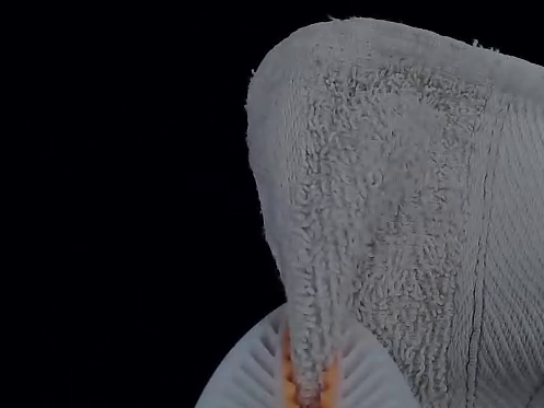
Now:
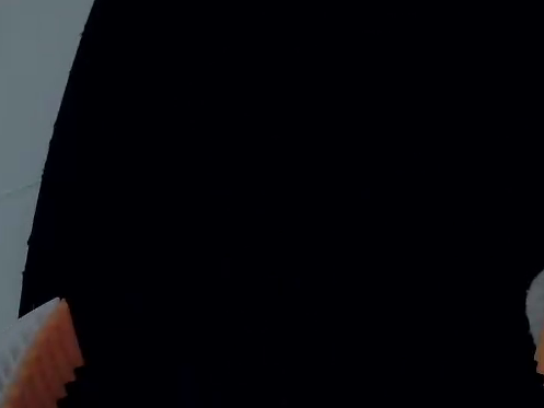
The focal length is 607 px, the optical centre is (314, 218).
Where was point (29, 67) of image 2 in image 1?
out of view
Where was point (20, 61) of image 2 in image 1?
out of view
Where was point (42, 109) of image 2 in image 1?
out of view
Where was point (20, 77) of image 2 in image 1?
out of view
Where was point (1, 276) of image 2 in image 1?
out of view
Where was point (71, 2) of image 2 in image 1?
out of view
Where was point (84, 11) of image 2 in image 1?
out of view
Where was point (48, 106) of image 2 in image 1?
out of view
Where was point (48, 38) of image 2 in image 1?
out of view
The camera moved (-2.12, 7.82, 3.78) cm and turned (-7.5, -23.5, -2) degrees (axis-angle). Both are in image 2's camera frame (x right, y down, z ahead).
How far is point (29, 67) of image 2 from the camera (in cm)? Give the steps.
In image 1: out of view, so can't triangulate
Depth by eye ≈ 40.1 cm
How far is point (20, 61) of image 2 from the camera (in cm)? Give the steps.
In image 1: out of view, so can't triangulate
Depth by eye ≈ 41.3 cm
